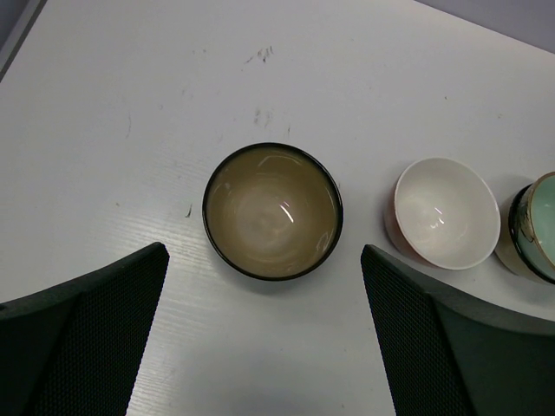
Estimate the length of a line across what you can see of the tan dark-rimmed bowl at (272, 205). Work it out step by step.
Real size ≈ 12.3 cm
Edge pixels: (203, 211), (342, 211)
Size in pixels = 342 − 203 = 139 px
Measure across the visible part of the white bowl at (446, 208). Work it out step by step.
Real size ≈ 11.4 cm
Edge pixels: (410, 166), (481, 261)
Size in pixels = √((481 − 410)² + (261 − 166)²) = 119 px
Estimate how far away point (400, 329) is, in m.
0.102
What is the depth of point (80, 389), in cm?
8.6
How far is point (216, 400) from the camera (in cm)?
30.5
